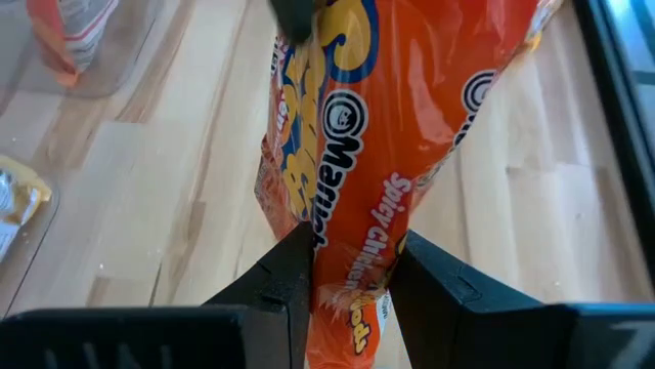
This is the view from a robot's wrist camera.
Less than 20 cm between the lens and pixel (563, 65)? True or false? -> false
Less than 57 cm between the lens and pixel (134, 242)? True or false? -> true
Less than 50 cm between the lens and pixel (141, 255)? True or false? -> true
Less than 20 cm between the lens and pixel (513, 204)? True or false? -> false
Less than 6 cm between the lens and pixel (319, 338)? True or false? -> false
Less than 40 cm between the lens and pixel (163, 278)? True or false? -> true
